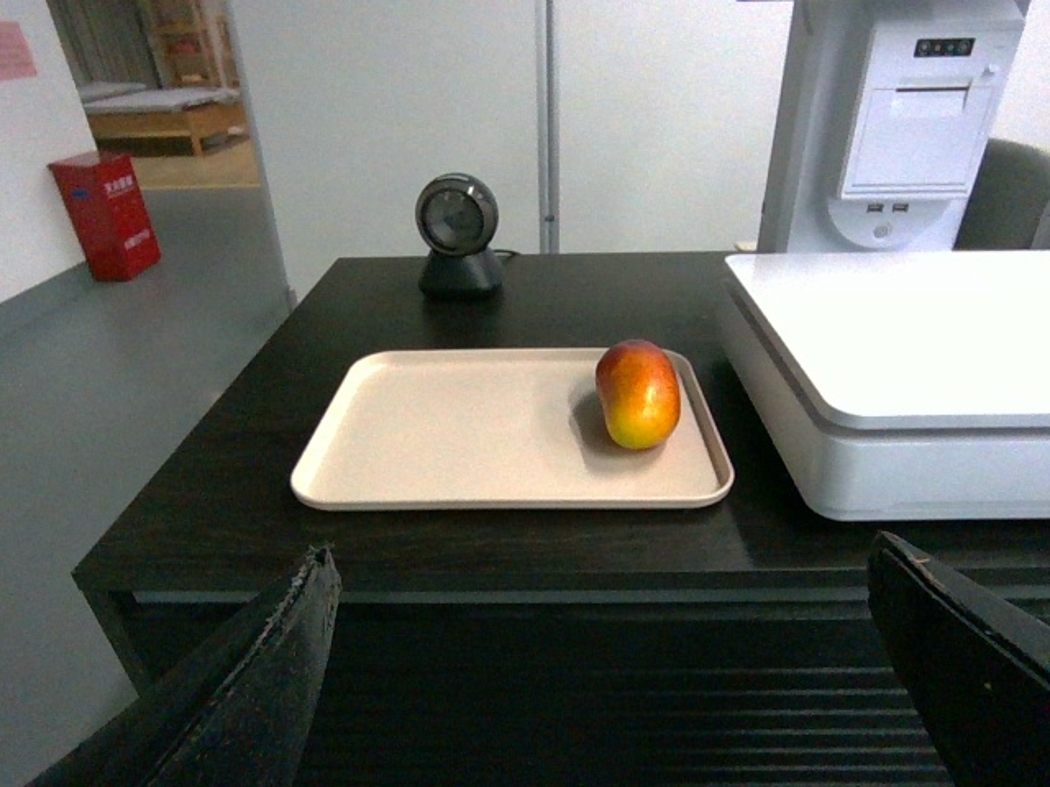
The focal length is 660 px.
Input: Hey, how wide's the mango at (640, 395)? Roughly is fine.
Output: Roughly 6 cm.
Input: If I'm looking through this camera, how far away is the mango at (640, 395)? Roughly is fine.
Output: Roughly 46 cm.
